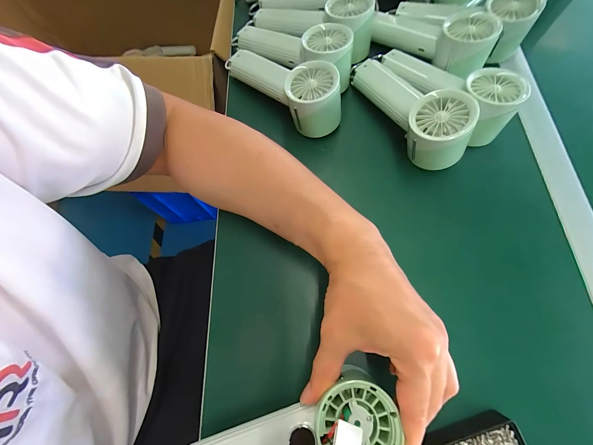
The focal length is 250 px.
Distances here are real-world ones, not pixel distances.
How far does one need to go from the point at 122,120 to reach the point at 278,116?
0.626ft

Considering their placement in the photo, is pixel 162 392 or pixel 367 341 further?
pixel 162 392

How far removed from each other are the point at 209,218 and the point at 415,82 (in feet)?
3.176

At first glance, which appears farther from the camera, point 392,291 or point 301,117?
point 301,117

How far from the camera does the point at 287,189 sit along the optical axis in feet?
0.731

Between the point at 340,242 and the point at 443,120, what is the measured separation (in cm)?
17.6

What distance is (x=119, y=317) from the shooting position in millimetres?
276

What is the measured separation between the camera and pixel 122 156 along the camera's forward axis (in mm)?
229

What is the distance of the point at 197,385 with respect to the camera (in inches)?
19.02

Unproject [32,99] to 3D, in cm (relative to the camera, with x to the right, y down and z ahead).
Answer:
(-18.6, -8.7, 17.9)

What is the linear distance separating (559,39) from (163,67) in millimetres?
1397

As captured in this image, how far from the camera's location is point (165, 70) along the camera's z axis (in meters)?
0.423

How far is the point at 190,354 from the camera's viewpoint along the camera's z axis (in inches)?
19.56

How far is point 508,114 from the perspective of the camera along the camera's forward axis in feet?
0.897

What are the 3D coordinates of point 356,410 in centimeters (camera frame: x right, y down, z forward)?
(4.7, 14.6, 19.7)

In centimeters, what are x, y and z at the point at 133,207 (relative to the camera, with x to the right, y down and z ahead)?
(-68.7, -6.5, 106.7)

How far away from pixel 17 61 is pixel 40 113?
3.4cm

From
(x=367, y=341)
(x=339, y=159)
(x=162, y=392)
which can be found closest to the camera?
(x=367, y=341)

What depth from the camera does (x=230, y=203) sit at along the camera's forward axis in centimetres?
26.2

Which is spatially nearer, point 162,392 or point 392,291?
point 392,291

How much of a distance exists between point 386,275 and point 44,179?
0.919ft

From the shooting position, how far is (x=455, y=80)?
1.014 feet

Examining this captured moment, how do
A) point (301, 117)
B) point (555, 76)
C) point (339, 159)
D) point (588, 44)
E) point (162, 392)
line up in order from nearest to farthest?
point (301, 117) < point (339, 159) < point (162, 392) < point (588, 44) < point (555, 76)
